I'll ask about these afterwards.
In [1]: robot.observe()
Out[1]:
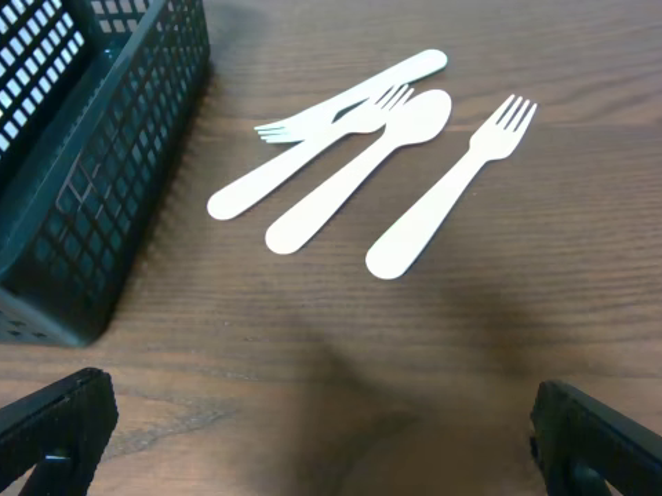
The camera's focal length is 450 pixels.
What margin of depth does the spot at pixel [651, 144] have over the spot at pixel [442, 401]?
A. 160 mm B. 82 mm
B.

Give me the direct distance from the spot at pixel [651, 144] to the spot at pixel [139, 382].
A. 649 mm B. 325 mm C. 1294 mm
B.

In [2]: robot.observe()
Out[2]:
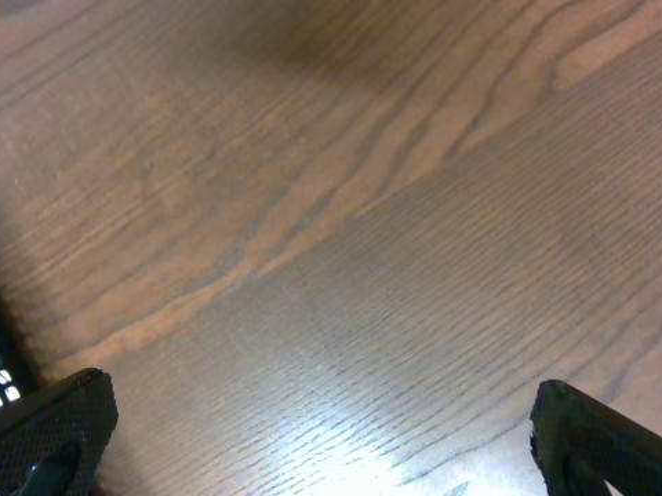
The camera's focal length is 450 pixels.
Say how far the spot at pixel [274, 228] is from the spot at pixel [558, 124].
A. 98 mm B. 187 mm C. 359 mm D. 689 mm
B.

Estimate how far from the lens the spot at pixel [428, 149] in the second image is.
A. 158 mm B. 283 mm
B.

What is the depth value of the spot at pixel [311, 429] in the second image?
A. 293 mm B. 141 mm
A.

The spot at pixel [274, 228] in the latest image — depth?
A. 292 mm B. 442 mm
A.

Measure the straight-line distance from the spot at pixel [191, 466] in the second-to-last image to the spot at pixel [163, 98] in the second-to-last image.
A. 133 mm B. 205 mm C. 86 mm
B.

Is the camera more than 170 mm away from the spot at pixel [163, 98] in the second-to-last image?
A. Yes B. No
A.

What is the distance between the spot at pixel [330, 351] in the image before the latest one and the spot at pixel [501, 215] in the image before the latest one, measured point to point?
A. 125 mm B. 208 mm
A.

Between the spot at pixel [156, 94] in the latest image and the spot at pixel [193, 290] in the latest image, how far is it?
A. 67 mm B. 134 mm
B.

